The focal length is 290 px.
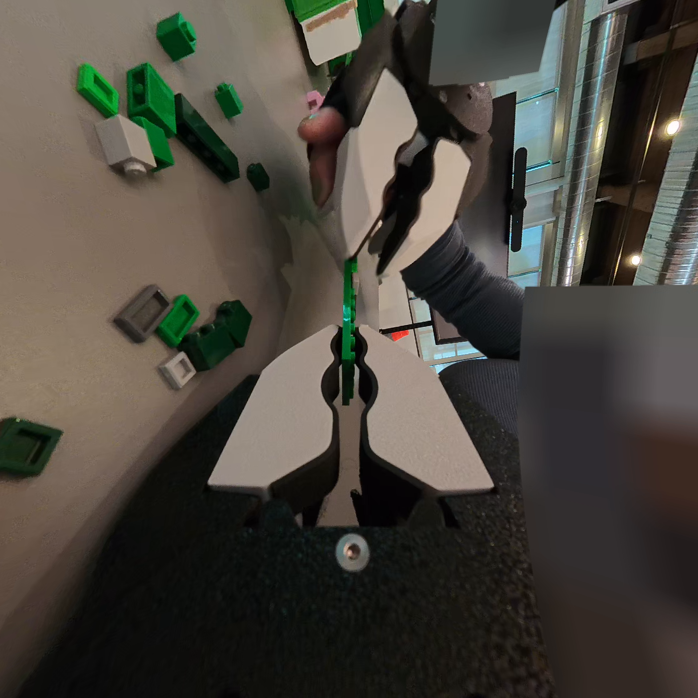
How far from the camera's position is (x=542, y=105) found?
347.7 centimetres

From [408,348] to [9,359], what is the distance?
3819 mm

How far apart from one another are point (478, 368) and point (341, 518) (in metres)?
0.292

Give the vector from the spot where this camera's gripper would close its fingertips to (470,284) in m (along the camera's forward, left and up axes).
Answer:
(0.265, -0.169, 0.081)

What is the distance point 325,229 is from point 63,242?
0.898 feet

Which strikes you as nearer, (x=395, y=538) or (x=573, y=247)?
(x=395, y=538)

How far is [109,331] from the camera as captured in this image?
69 millimetres

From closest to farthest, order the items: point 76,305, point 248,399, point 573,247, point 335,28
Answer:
point 76,305 → point 248,399 → point 335,28 → point 573,247

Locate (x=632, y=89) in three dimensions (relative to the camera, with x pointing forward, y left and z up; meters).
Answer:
(2.949, -2.854, 2.609)

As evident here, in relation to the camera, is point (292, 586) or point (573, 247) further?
point (573, 247)

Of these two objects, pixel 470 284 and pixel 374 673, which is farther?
pixel 470 284

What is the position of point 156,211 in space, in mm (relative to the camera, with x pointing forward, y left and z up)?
(90, 59, 42)

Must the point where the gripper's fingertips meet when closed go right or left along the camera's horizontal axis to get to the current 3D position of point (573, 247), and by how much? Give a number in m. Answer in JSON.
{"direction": "right", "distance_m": 2.839}

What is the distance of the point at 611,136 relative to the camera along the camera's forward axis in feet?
10.679

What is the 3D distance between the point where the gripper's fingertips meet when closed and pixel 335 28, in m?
0.423

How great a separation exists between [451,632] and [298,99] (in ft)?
1.297

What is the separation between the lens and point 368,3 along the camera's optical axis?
559 millimetres

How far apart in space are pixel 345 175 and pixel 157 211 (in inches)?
3.10

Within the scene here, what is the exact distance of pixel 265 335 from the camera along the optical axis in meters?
0.142

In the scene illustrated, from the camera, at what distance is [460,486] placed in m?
0.064

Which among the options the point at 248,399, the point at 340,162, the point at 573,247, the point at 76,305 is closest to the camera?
the point at 76,305

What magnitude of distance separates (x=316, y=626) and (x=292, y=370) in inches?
2.61

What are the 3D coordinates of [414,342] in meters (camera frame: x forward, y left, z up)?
(3.921, -0.879, 0.090)

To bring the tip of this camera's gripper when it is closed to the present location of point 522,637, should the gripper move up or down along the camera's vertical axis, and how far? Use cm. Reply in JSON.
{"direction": "down", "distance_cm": 4.9}

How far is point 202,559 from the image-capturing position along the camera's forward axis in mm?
49

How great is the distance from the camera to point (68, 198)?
66mm

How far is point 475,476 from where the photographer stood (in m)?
0.066
